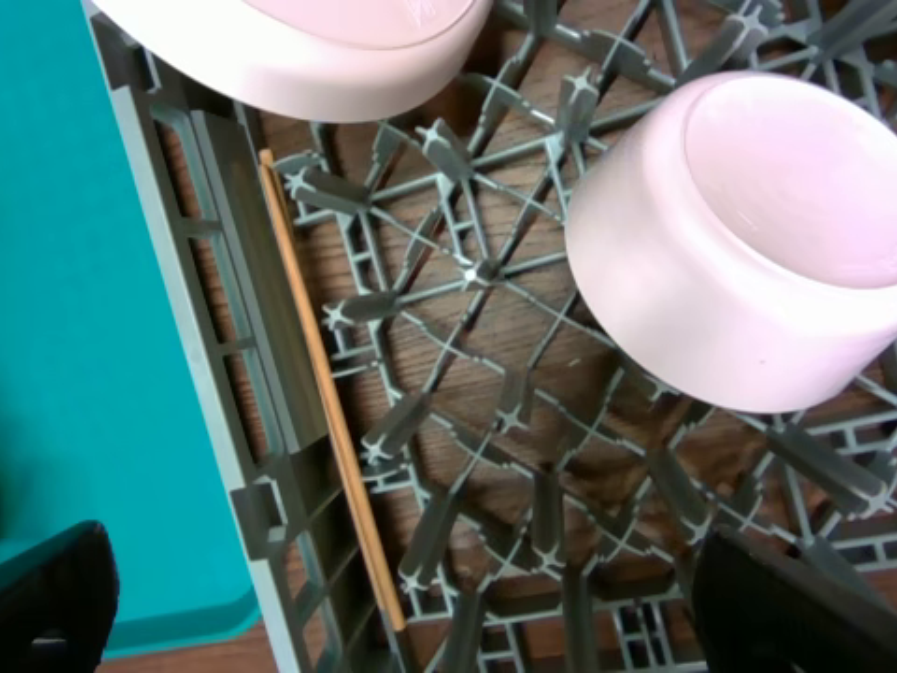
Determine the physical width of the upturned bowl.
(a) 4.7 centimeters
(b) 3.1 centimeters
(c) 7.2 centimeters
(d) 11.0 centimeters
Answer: (d)
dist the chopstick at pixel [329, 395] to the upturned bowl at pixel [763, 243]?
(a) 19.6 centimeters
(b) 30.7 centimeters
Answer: (a)
